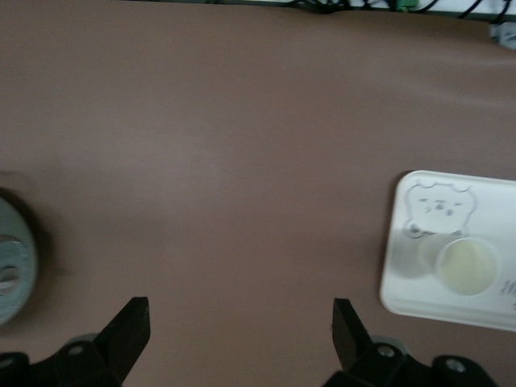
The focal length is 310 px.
do i go right to grab the tray at x=401, y=242? (yes/no) -> yes
Would the hand remain short of the tray at x=401, y=242 following a 20 cm forward move along its axis? (yes/no) -> yes
